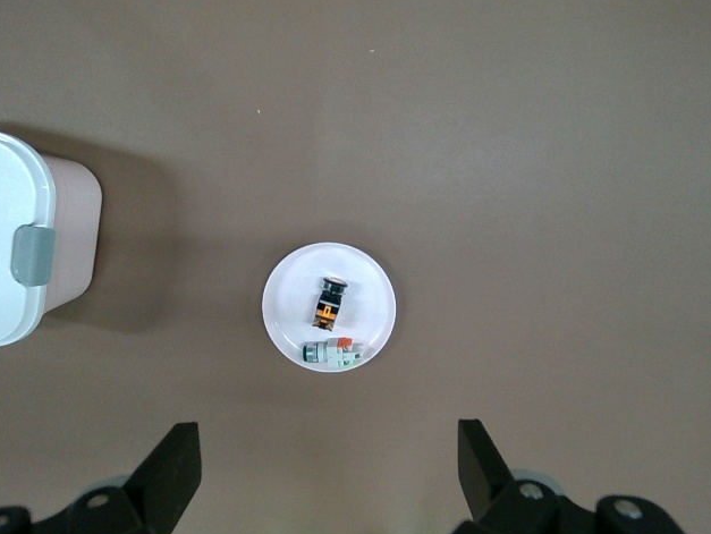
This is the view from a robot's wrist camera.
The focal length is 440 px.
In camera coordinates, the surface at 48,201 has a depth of 46.5 cm.
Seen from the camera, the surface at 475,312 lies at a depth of 61.0 cm.
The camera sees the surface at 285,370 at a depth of 63.9 cm.
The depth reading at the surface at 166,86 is 58.2 cm.
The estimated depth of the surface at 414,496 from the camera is 66.1 cm.
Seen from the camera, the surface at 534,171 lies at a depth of 57.5 cm.
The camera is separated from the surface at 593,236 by 58.4 cm.
